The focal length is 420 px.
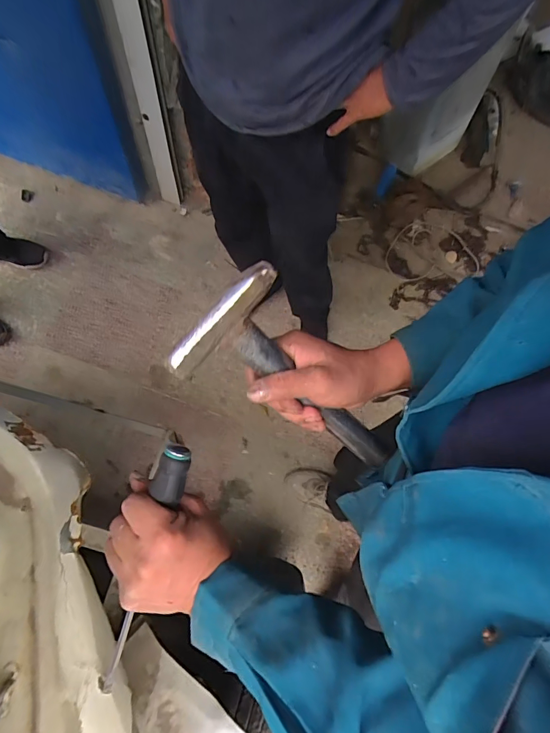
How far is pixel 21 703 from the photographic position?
1.445 ft

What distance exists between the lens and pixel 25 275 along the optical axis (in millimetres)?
1552

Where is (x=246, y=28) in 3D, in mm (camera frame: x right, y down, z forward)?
(-43, -517, 636)

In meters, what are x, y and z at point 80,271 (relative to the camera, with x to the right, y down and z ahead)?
(-0.743, -0.364, 1.588)

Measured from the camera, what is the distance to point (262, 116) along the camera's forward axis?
2.358 feet

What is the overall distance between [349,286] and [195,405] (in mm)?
733

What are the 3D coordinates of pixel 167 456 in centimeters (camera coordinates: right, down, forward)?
(-9.8, 8.1, 37.8)

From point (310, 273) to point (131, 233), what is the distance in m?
0.888

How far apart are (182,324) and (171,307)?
0.087m

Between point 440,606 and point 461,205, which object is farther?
point 461,205

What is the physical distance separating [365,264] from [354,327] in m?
0.288

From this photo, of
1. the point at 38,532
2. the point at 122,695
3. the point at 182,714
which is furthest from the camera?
the point at 182,714

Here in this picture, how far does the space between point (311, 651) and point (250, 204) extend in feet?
2.965

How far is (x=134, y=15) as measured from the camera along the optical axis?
3.773ft

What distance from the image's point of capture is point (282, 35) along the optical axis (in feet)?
2.099

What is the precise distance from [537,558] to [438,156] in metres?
1.934

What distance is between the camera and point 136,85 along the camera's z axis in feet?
4.364

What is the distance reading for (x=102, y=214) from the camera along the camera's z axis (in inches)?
68.20

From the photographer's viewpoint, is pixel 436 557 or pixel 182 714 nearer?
pixel 436 557

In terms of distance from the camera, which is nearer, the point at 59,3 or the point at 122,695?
the point at 122,695

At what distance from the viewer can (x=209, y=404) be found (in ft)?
4.746

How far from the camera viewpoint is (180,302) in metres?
1.570

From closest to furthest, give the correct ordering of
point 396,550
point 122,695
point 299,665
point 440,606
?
point 440,606 < point 396,550 < point 299,665 < point 122,695
